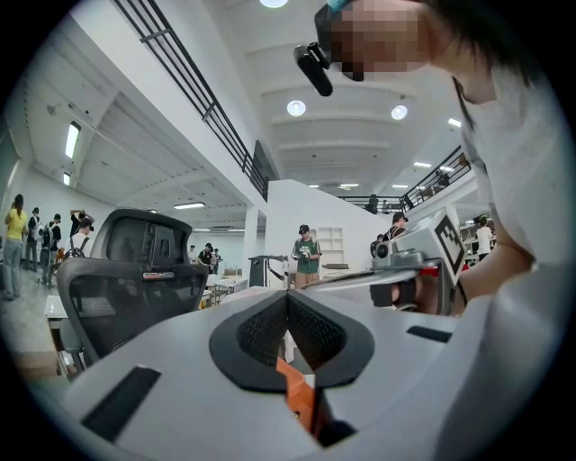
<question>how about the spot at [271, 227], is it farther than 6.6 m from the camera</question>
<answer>No.</answer>
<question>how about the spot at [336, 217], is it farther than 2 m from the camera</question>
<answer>Yes.</answer>
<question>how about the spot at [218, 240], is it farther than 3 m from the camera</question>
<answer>Yes.</answer>
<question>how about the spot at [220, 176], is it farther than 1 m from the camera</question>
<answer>Yes.</answer>
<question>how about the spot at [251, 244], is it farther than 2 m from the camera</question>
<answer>Yes.</answer>
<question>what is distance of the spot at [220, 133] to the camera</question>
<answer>The camera is 221.0 cm from the spot at [220, 133].</answer>
